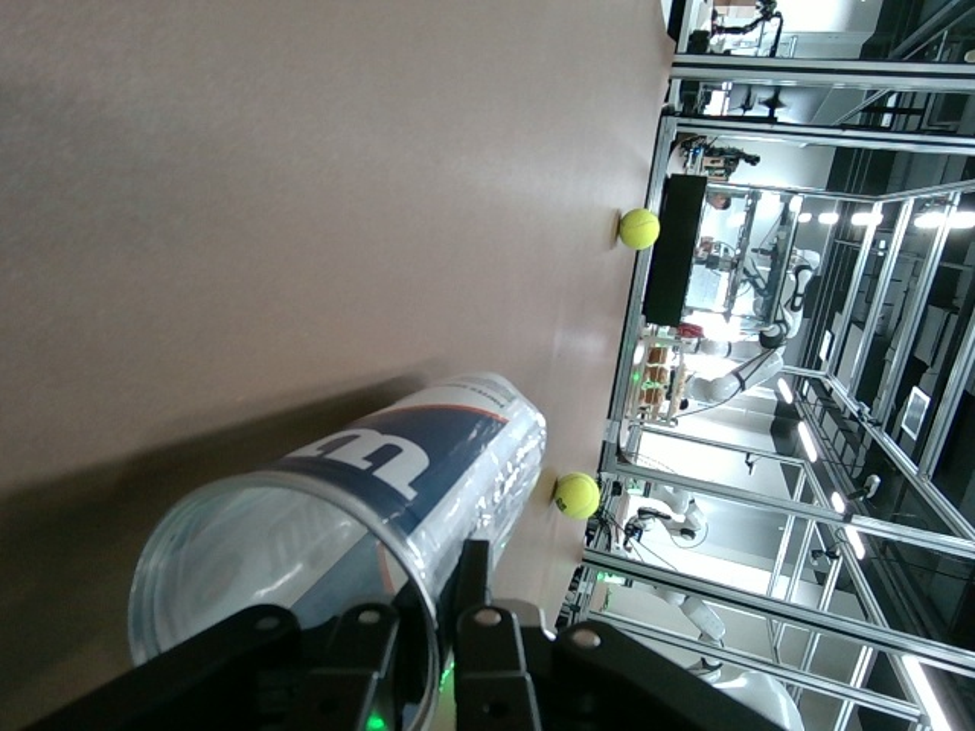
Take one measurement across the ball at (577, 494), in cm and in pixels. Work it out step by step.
Actual size ≈ 6.7 cm
Endpoints: (577, 472), (577, 518)
Apparent size = 518 - 472 = 46 px
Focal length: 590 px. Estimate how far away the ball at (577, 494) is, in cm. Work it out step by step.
Distance = focal length × actual size / apparent size = 590 × 6.7 / 46 = 85.9 cm
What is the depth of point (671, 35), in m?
1.239
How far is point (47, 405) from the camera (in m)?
0.124
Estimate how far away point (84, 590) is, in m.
0.141
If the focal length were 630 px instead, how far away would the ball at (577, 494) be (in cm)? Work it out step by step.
Distance = focal length × actual size / apparent size = 630 × 6.7 / 46 = 91.8 cm
